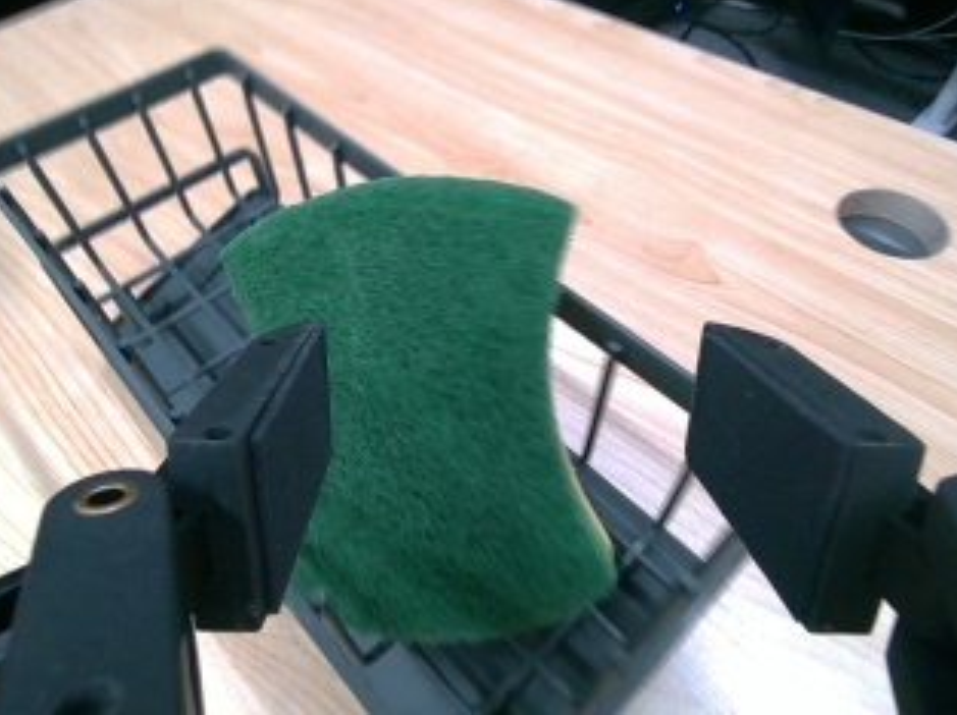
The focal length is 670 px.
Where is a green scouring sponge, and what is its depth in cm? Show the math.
Location: (438, 407)
Edge pixels: (392, 177), (444, 642)
Size in pixels = sqrt((444 - 392)^2 + (642 - 177)^2) = 468 px
True size: about 9.9 cm
Depth = focal length * true size / size in pixels = 670 * 9.9 / 468 = 14.2 cm
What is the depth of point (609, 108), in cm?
38.2
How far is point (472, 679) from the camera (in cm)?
17.3
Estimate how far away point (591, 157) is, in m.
0.354
